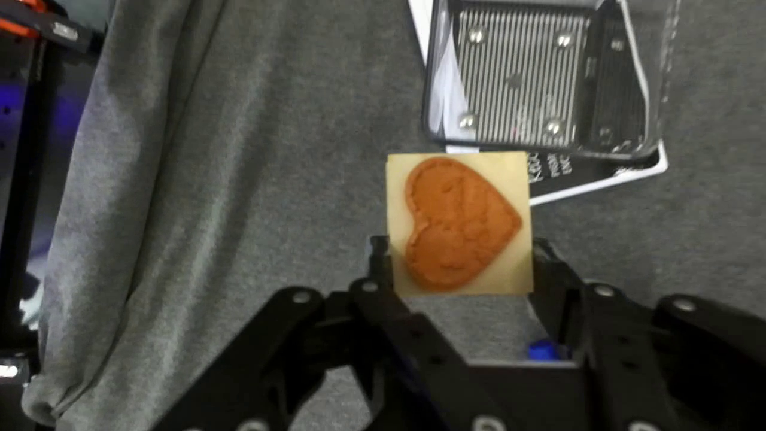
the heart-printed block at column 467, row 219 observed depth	16 cm
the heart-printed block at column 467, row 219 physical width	4 cm
